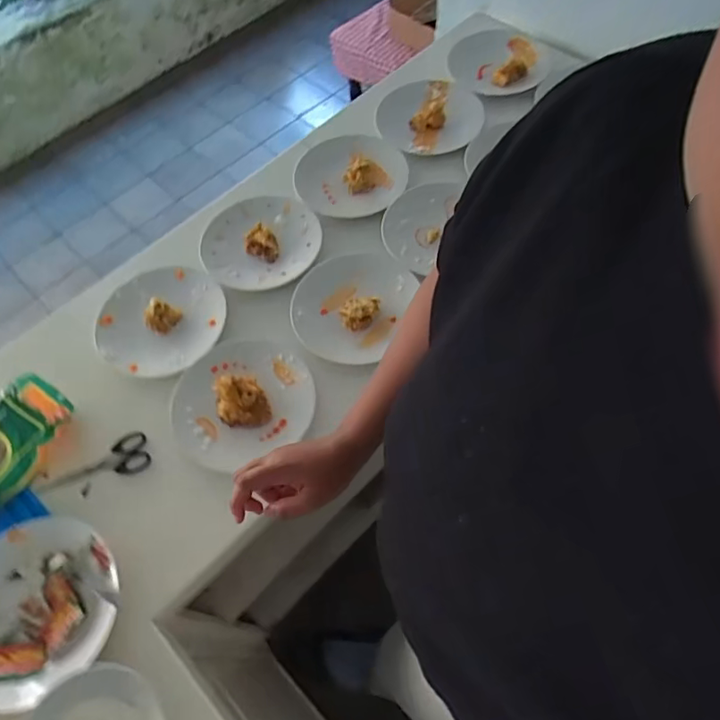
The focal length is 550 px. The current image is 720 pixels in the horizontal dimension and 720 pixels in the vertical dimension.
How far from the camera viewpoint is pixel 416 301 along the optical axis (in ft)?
1.741

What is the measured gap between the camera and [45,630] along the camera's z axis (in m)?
0.662

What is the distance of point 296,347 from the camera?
821 mm

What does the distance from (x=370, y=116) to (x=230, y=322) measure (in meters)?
0.520

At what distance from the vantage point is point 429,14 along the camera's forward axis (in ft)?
6.073

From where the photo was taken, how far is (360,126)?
1069 millimetres

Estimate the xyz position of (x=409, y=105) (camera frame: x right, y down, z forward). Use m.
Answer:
(0.101, -0.518, 1.117)

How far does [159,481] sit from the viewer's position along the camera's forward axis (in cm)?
74.7

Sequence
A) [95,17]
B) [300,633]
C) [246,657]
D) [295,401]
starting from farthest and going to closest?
[95,17] > [300,633] > [246,657] > [295,401]

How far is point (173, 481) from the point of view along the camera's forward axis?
744 mm

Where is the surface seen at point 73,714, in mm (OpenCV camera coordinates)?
(-316, 390, 604)

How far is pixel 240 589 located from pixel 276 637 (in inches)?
15.01

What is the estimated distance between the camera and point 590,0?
104.0cm

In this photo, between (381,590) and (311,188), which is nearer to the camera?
(311,188)

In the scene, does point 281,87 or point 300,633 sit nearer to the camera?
point 300,633

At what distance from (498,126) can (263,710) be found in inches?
48.80

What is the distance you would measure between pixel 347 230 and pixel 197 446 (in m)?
0.429

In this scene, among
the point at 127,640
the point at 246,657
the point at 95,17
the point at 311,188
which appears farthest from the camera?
the point at 95,17

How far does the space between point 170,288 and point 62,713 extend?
1.929 feet

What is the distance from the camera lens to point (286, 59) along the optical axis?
2.473 m

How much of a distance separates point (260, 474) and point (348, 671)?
0.915 m

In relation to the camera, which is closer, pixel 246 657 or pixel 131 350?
pixel 131 350

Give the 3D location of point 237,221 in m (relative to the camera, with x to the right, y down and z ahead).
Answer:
(-0.214, -0.241, 0.955)
